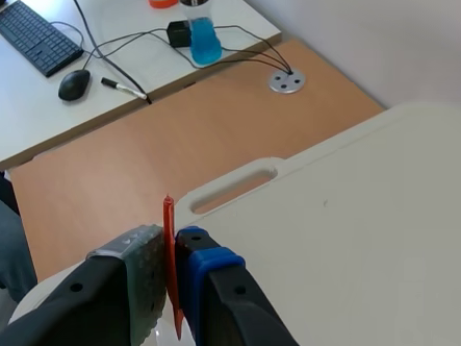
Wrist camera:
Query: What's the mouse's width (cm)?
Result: about 6.0cm
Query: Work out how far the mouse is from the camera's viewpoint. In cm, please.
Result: about 92.0cm
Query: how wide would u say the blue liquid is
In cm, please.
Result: about 6.0cm
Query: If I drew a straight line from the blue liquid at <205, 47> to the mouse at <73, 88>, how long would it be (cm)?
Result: about 31.2cm
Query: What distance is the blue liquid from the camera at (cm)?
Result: about 90.4cm
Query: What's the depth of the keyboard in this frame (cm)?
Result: about 103.4cm
